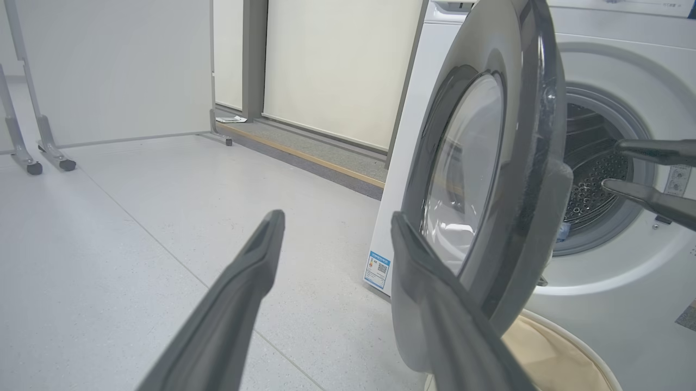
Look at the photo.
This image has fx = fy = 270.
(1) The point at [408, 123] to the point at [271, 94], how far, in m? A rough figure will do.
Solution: 1.92 m
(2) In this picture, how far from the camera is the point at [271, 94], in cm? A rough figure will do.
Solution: 224 cm
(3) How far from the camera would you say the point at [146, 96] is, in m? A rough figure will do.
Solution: 1.60 m
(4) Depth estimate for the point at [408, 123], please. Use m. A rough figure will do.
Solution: 0.60 m
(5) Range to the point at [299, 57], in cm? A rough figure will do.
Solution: 196 cm
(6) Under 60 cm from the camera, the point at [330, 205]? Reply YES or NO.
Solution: NO
